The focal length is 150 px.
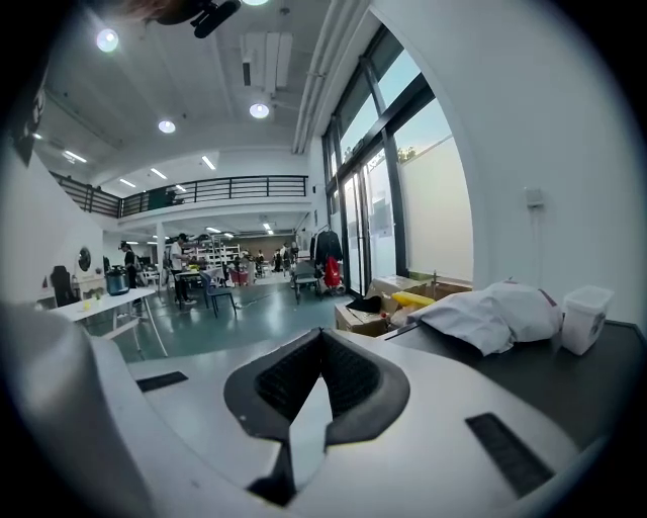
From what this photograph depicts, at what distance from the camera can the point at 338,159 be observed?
3.116 meters

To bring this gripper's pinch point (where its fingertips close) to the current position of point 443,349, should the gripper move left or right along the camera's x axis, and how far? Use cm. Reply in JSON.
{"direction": "right", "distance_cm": 24.5}

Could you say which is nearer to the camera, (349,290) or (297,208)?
(349,290)

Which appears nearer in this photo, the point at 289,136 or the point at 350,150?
the point at 350,150

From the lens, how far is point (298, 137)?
4.179 meters

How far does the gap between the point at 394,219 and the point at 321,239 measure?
1633mm

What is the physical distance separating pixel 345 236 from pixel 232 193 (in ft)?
13.114

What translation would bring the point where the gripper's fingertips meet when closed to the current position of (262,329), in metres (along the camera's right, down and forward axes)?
(-0.808, 0.960, 1.792)

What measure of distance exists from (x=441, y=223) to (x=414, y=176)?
593mm

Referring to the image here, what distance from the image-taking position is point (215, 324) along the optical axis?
1972mm

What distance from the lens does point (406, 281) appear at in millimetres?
1287

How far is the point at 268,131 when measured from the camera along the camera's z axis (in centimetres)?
431.1

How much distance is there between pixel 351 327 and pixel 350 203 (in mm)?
2399

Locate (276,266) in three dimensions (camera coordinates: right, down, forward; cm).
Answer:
(-184.7, 45.9, 606.0)

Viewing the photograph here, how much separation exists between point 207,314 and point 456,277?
3.591m

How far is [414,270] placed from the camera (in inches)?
59.87

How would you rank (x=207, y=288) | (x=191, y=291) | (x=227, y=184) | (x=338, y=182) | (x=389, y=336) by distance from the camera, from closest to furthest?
(x=389, y=336) < (x=207, y=288) < (x=338, y=182) < (x=191, y=291) < (x=227, y=184)

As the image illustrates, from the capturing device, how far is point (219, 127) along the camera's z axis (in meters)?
3.774

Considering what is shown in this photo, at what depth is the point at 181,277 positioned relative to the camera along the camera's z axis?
8.719ft

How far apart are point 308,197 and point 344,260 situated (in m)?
2.731

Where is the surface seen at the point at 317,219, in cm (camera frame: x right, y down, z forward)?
(-11.0, -98.5, 408.7)

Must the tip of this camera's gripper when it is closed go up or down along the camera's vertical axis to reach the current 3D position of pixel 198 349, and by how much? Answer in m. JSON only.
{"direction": "down", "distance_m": 1.040}

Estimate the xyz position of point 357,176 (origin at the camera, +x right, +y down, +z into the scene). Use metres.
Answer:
(0.609, -1.356, 2.433)

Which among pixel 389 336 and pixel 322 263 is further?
pixel 322 263

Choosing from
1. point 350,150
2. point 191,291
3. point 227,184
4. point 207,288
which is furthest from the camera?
point 227,184

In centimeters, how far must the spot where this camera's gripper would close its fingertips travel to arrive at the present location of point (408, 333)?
30.9

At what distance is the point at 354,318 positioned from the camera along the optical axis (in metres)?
1.117
